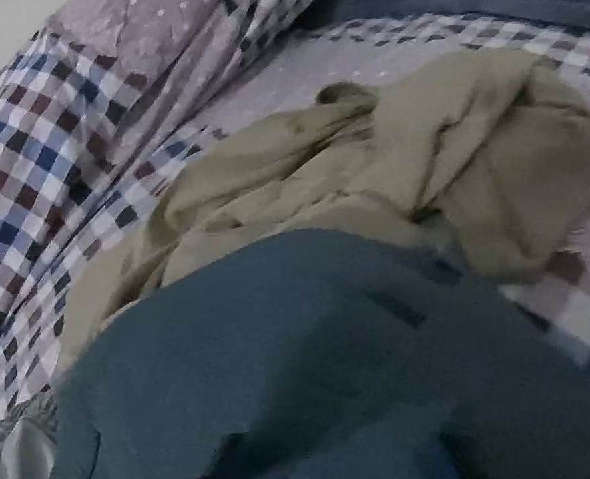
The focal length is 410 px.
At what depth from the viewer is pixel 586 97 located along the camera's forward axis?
27.6 cm

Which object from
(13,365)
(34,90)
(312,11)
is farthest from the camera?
(312,11)

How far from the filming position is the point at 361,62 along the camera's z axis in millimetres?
465

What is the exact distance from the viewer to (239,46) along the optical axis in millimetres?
509

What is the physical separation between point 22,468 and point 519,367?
25.9 cm

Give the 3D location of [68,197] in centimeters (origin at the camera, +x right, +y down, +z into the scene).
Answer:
(-26.5, -6.3, 43.1)

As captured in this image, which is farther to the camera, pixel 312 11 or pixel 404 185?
pixel 312 11

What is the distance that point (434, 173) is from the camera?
212mm

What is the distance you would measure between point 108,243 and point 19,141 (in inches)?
7.04

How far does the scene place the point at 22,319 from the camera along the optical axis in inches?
15.33

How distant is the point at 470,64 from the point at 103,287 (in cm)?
29.9

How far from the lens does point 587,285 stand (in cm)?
16.9

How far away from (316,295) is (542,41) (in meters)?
0.428

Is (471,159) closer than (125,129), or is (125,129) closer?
(471,159)

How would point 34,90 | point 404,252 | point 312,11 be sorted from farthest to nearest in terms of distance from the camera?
point 312,11 → point 34,90 → point 404,252

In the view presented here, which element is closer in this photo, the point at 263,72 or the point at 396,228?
the point at 396,228

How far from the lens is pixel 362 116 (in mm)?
256

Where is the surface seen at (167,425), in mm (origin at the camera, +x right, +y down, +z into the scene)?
(-45, 61, 124)

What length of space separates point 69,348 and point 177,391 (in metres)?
0.208

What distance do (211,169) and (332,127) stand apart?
9.2 cm

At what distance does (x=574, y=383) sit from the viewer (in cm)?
12.2

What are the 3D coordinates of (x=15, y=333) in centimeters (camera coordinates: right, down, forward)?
(-32.2, 8.5, 38.1)

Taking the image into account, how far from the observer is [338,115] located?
26.1 centimetres
